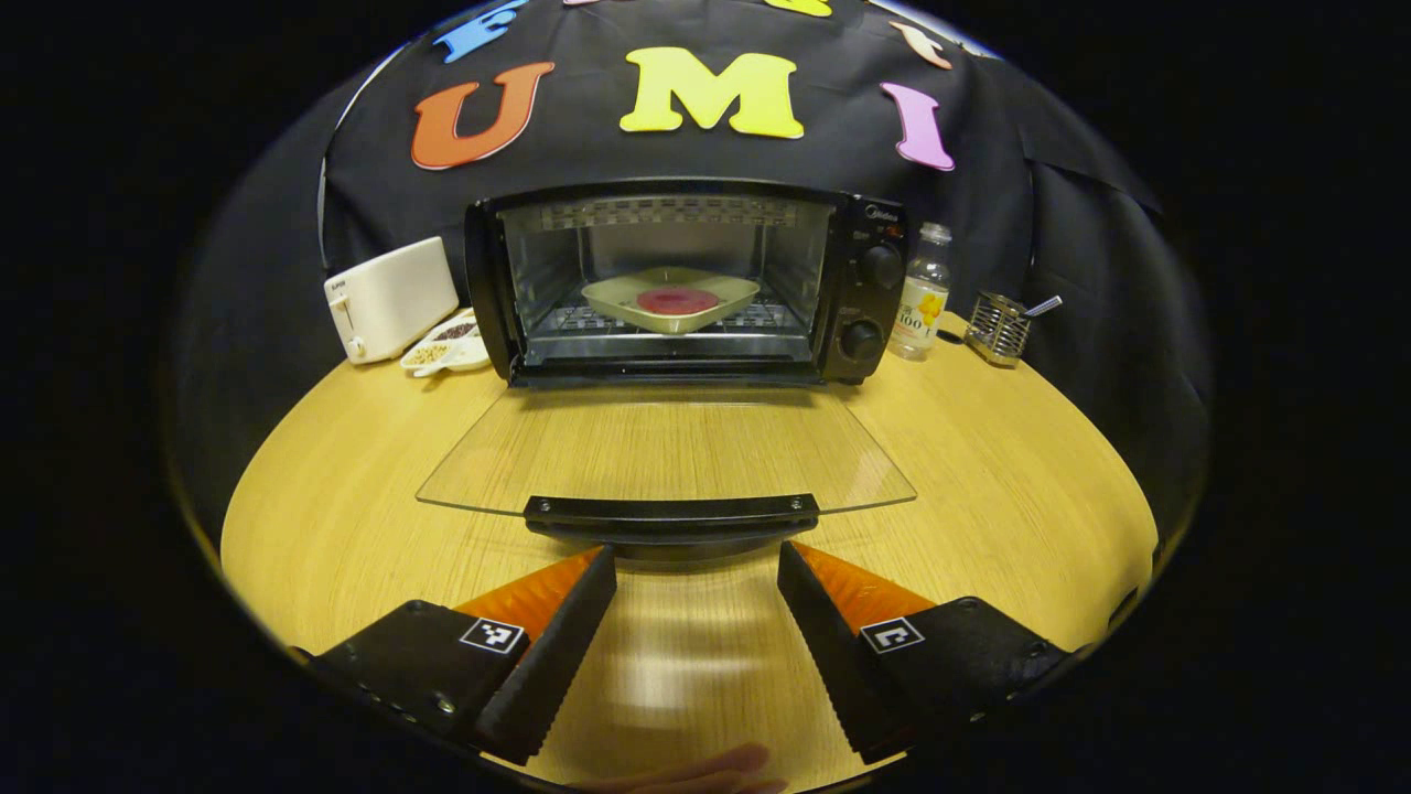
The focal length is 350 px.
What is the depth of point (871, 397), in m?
0.315
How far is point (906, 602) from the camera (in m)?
0.082
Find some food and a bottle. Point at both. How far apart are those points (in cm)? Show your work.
Food: at (668, 299), depth: about 33.1 cm
Bottle: at (928, 274), depth: about 31.6 cm
Difference in the image plane: about 29.8 cm
Depth difference = 33.1 - 31.6 = 1.5 cm
Total distance = sqrt(difference in the image plane^2 + depth difference^2) = sqrt(29.8^2 + 1.5^2) = 29.8 cm
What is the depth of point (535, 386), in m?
0.303
